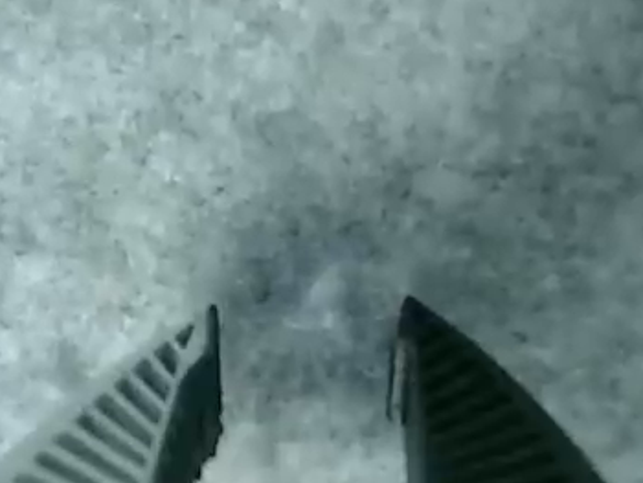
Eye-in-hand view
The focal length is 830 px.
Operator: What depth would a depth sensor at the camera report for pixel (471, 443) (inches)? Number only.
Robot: 3.9
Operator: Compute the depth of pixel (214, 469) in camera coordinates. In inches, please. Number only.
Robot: 5.2
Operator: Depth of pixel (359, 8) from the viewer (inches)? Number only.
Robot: 4.5
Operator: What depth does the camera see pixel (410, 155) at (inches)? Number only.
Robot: 4.7
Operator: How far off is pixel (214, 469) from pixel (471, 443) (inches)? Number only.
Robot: 1.9
